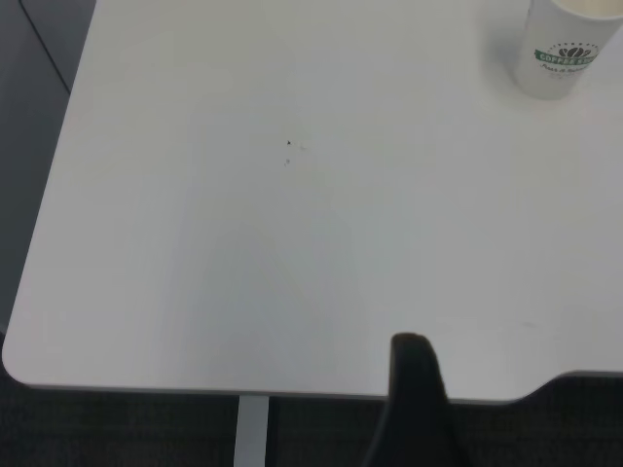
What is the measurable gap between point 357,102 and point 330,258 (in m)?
0.17

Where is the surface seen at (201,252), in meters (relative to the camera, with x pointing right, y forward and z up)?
(-0.101, 0.512, -0.010)

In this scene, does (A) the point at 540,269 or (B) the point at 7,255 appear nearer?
(A) the point at 540,269

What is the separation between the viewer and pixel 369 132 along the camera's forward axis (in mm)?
569

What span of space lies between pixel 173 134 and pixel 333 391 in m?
0.28

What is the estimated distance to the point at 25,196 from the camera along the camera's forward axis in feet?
2.92

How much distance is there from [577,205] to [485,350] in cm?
16.4

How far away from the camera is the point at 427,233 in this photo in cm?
52.1

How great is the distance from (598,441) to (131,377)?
107.3cm

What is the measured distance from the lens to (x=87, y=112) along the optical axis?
0.58 metres

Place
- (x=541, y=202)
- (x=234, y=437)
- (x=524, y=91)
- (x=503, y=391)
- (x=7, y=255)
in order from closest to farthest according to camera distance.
(x=503, y=391) < (x=541, y=202) < (x=524, y=91) < (x=7, y=255) < (x=234, y=437)

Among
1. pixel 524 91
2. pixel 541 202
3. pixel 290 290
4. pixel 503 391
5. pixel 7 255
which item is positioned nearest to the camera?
pixel 503 391

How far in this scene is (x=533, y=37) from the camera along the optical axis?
0.53 metres

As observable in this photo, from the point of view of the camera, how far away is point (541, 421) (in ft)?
4.04

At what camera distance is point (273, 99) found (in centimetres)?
58.6

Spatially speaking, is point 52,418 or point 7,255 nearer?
point 7,255

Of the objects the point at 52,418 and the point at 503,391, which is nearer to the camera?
the point at 503,391

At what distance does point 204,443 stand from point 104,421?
0.688 feet

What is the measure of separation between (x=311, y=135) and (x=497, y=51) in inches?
8.58

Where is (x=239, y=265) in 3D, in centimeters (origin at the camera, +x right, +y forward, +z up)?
(-6.7, 50.7, -2.1)

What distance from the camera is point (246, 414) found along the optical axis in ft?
3.88

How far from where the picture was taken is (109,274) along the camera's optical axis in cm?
50.2

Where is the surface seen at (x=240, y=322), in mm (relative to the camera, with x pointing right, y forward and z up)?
(-63, 484, -67)
